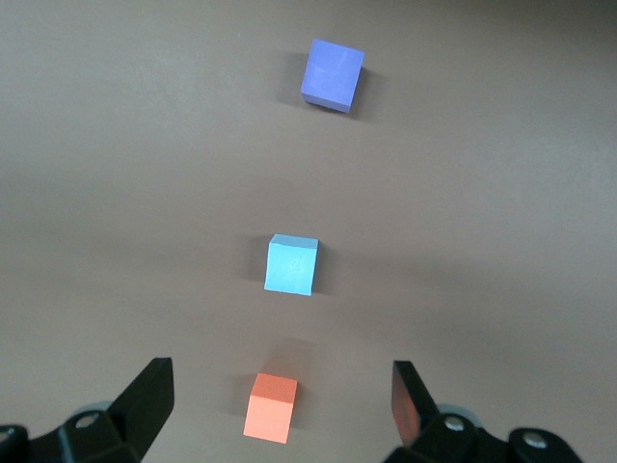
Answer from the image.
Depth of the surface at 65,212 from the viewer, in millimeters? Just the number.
527
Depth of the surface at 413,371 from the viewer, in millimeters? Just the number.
134
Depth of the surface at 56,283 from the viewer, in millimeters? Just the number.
547
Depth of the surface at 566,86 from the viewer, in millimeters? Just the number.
464
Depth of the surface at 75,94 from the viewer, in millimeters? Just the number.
496
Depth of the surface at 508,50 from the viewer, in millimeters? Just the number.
460
